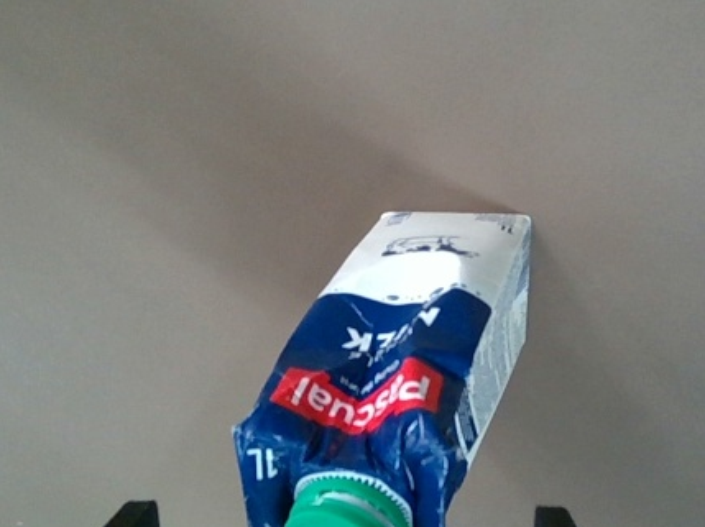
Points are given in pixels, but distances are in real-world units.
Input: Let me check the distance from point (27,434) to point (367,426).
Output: Roughly 15.6 in in a straight line.
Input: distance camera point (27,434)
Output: Depth: 18.5 in.
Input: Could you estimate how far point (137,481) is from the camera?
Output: Close to 17.9 in.
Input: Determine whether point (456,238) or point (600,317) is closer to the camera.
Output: That's point (456,238).
